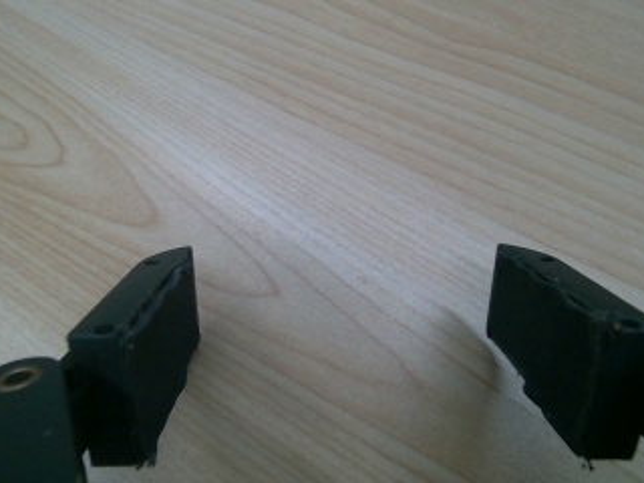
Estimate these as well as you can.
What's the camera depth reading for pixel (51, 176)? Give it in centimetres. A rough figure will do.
12 centimeters
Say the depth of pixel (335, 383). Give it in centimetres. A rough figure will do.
10 centimeters
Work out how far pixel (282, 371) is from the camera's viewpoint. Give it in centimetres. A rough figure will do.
10 centimeters
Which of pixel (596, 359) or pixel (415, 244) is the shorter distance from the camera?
pixel (596, 359)
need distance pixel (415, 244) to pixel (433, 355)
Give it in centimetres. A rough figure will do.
3 centimeters
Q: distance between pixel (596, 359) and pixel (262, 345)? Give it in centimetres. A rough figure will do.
7 centimeters
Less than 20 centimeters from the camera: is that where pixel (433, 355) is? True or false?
true
